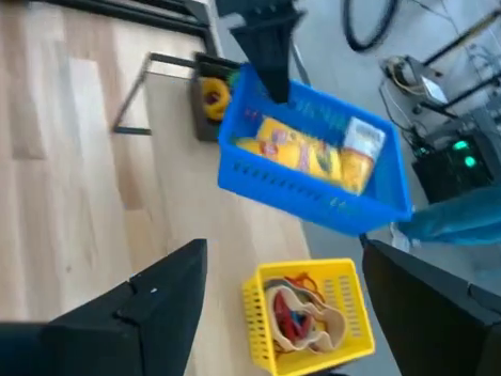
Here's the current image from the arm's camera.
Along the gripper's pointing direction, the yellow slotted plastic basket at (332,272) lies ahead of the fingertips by 11.1 inches.
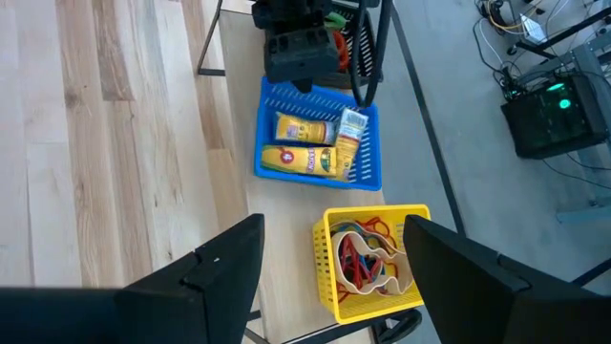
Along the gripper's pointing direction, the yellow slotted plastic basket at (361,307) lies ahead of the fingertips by 6.4 inches.
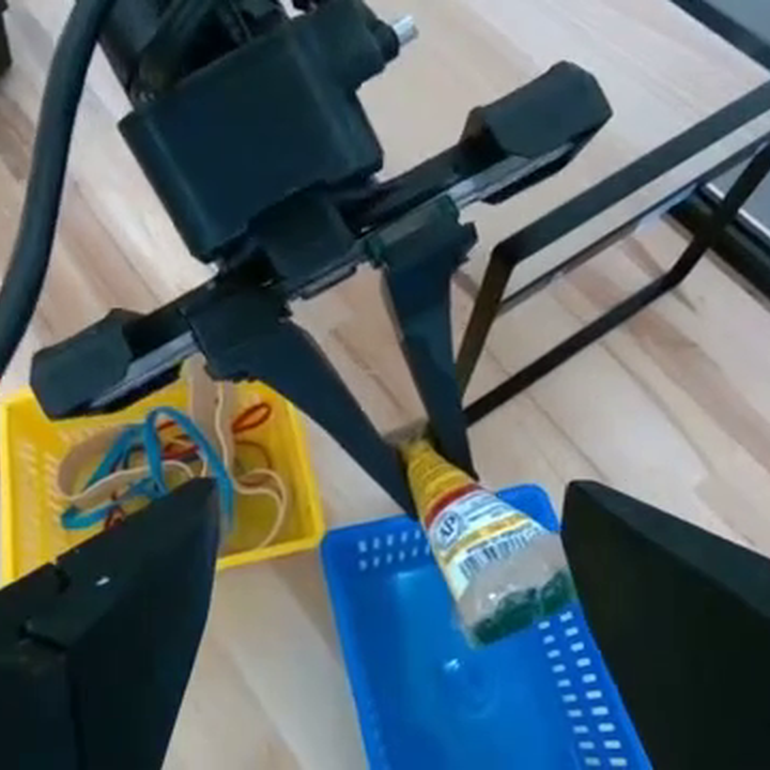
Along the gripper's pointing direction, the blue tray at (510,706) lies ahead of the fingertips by 6.8 inches.
